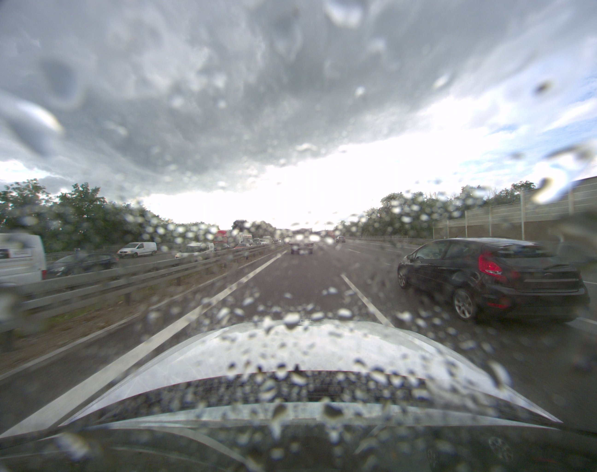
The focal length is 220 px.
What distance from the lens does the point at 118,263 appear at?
15981 mm

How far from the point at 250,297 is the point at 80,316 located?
3.43 meters

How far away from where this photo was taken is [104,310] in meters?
4.63

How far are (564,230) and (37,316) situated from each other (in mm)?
30472

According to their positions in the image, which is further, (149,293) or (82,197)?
(82,197)

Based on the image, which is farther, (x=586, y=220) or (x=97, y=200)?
(x=97, y=200)

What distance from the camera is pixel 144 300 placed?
5531mm

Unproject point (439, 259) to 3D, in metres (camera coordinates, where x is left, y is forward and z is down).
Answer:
(-2.70, 4.40, 0.48)

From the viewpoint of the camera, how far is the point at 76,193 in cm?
3736

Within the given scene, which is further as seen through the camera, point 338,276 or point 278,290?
point 338,276

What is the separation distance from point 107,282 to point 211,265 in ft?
14.5

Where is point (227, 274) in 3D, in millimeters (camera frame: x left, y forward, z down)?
(2990, 8901, 1567)

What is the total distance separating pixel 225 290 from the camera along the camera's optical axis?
644cm

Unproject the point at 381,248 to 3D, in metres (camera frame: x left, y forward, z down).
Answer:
(-9.19, 26.04, 1.56)

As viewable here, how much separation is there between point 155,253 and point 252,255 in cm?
2072

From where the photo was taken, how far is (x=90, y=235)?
128 ft

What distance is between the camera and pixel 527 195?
72.7ft

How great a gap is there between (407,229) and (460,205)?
677 inches

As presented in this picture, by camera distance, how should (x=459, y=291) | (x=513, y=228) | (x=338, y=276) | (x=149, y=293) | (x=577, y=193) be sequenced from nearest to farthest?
1. (x=459, y=291)
2. (x=149, y=293)
3. (x=338, y=276)
4. (x=577, y=193)
5. (x=513, y=228)

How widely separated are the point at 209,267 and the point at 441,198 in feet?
245

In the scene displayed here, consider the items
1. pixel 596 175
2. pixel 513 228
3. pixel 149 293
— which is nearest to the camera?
pixel 149 293

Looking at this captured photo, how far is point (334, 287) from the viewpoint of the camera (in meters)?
6.63

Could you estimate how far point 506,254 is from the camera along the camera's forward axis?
11.2 feet
